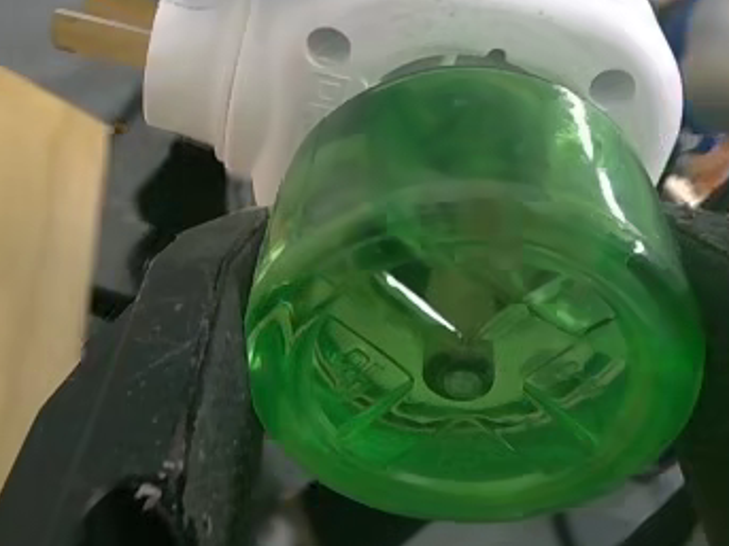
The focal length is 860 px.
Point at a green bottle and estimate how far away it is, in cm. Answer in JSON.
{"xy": [475, 332], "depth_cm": 7.8}
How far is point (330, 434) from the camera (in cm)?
8.3
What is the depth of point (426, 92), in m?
0.089
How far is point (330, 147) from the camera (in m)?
0.088
